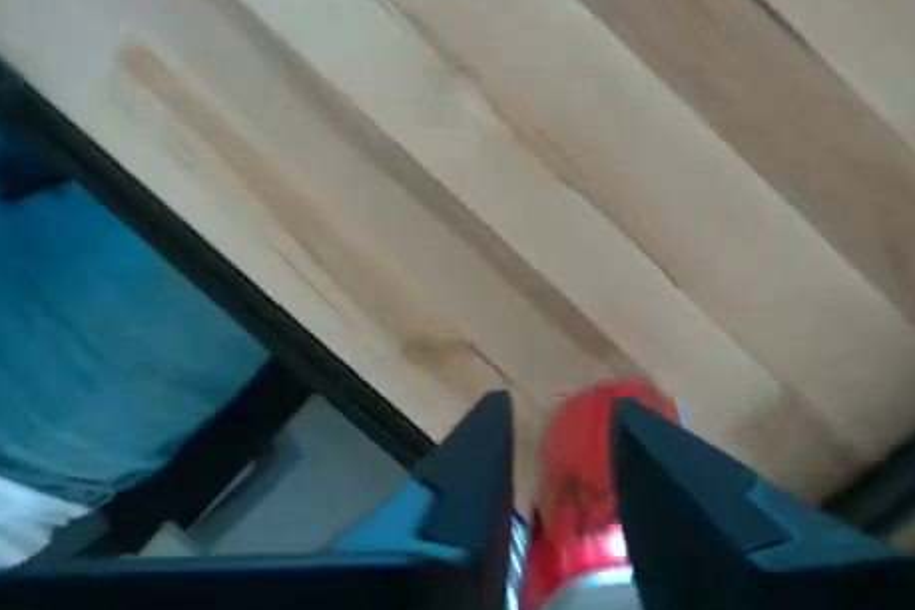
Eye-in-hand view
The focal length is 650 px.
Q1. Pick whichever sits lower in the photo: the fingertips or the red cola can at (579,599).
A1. the red cola can at (579,599)

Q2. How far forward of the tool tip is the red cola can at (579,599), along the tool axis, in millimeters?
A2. 40 mm

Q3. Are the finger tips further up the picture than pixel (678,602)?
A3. yes

